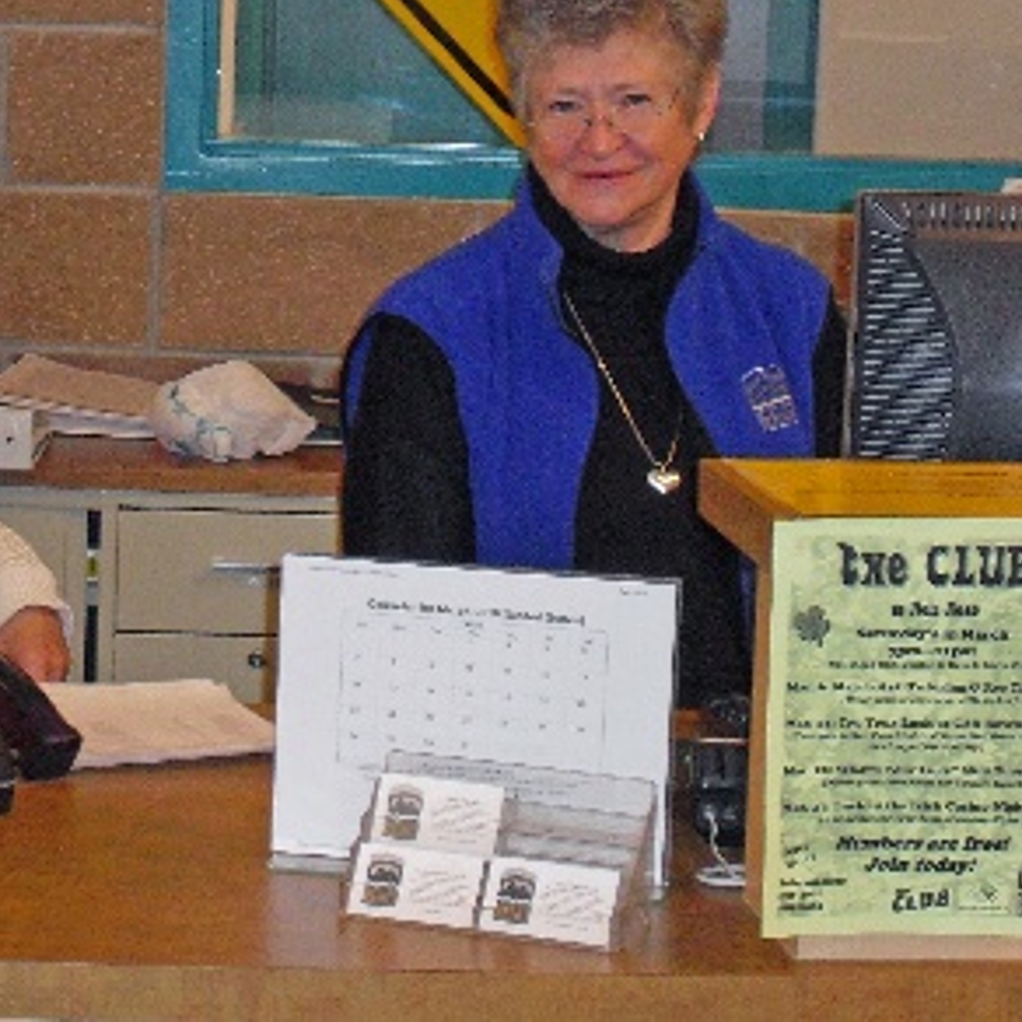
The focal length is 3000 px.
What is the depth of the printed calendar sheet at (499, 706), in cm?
205.1
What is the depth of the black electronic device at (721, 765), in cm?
214.8
